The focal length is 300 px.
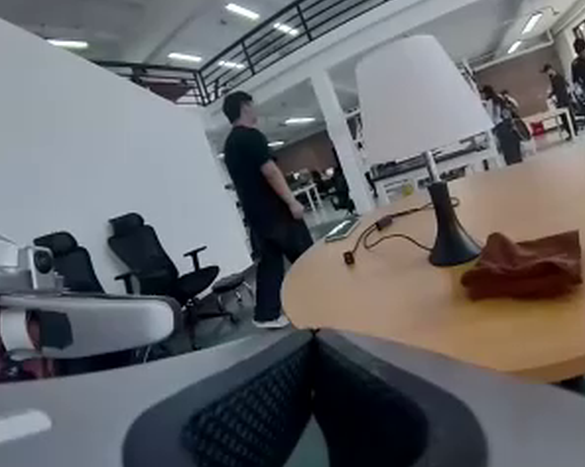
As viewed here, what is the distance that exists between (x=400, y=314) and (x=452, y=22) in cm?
442.2

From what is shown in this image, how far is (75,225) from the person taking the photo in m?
1.98

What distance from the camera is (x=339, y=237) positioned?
85.0 centimetres

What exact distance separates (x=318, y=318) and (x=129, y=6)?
6240 mm

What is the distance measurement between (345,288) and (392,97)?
1.084ft

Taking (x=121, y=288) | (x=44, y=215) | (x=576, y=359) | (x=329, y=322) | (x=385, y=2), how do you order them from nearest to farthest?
(x=576, y=359)
(x=329, y=322)
(x=44, y=215)
(x=121, y=288)
(x=385, y=2)

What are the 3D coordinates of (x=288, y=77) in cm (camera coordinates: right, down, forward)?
(-8.8, -230.2, 403.1)

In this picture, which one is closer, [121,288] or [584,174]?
[584,174]

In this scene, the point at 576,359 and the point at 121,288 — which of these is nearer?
the point at 576,359

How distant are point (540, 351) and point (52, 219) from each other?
252.1cm

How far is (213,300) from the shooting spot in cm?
276.5

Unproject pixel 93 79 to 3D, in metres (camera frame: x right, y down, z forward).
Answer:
(-1.849, -1.324, 2.231)

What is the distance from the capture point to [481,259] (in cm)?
37.3

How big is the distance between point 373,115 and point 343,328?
0.31m

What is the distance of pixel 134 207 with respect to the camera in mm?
2441

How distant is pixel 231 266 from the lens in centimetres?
326.7

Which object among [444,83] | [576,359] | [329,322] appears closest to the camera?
[576,359]

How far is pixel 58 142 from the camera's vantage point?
192.9cm

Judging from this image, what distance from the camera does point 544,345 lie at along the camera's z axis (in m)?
0.21

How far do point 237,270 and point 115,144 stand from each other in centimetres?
178.7

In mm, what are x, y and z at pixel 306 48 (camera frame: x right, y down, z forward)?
(160, -2608, 3691)

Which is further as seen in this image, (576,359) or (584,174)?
(584,174)

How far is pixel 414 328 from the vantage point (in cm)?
33.3
